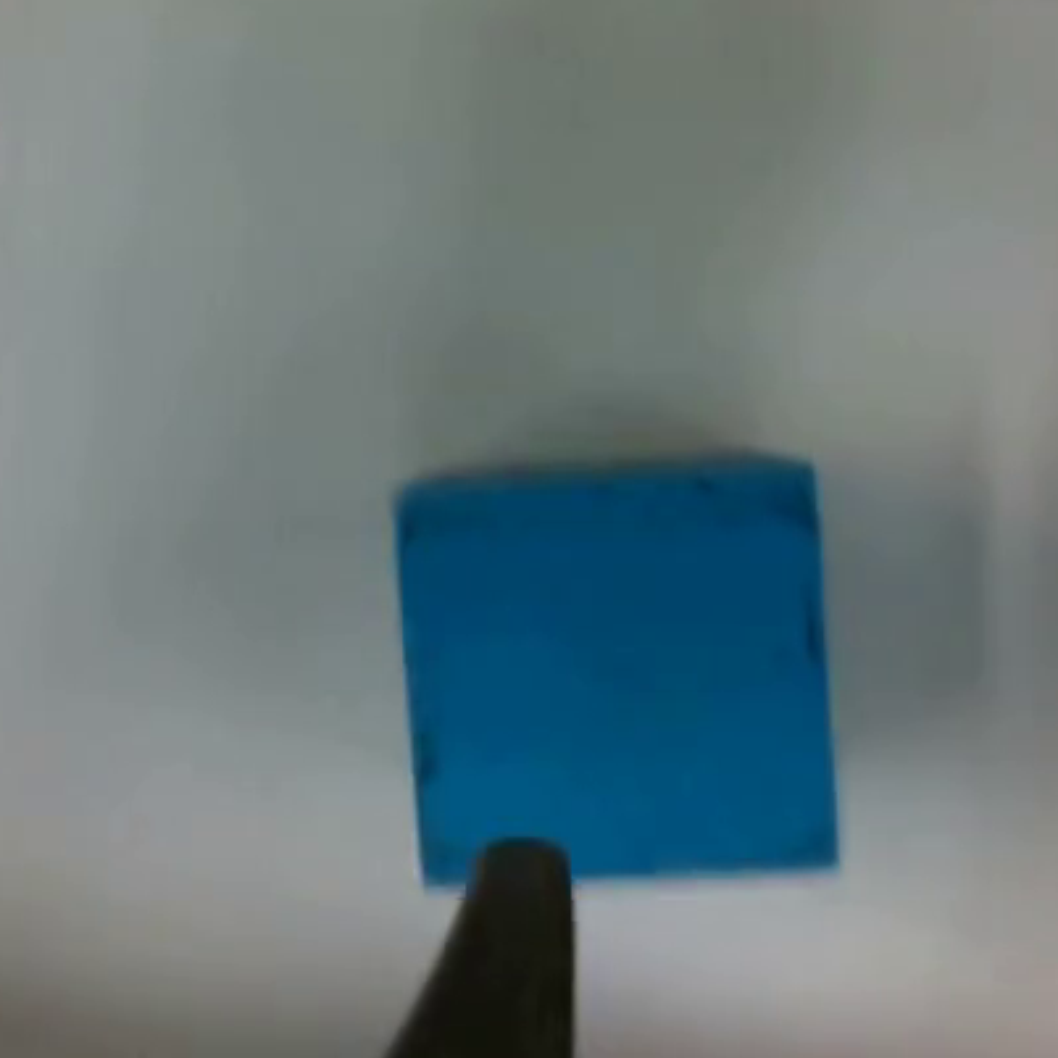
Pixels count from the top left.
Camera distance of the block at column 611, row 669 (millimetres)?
195
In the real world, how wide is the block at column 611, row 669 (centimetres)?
5.1
